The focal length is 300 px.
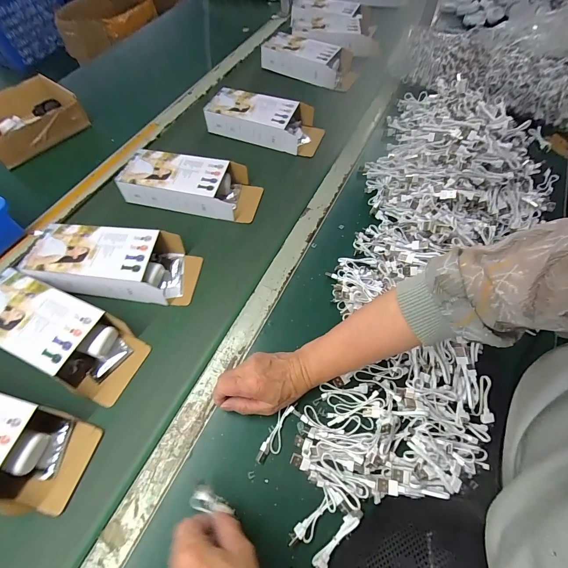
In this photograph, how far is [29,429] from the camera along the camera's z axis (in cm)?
37.4

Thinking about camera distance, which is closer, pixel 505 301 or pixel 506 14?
pixel 505 301

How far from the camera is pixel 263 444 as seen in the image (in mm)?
364

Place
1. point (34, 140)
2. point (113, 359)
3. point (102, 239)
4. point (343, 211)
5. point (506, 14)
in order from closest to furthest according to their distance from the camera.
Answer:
point (113, 359) < point (102, 239) < point (343, 211) < point (34, 140) < point (506, 14)

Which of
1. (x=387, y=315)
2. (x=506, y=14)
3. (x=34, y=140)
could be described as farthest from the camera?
(x=506, y=14)

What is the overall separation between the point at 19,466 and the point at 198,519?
0.233 meters

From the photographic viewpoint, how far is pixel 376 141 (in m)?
0.658

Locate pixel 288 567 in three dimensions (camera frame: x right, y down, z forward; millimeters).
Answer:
(5, 302, 319)

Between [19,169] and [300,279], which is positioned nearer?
[300,279]

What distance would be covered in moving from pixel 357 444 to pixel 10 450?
41.5 cm

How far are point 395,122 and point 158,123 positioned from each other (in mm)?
537

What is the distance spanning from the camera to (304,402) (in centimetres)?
39.5

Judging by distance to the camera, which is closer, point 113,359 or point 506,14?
point 113,359

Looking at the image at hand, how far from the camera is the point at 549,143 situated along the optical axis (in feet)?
2.087

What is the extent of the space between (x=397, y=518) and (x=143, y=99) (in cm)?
116.2

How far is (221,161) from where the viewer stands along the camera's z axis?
0.569 metres

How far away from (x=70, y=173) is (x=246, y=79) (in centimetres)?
53.2

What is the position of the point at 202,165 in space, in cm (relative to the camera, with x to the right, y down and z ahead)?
(-15.3, -22.4, 56.4)

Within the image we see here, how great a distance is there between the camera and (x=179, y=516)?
0.344 meters

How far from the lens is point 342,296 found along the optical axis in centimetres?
43.2

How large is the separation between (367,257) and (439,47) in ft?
1.759

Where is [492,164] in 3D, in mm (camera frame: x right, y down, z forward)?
(327, -187, 469)

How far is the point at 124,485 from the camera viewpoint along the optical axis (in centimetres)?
36.4
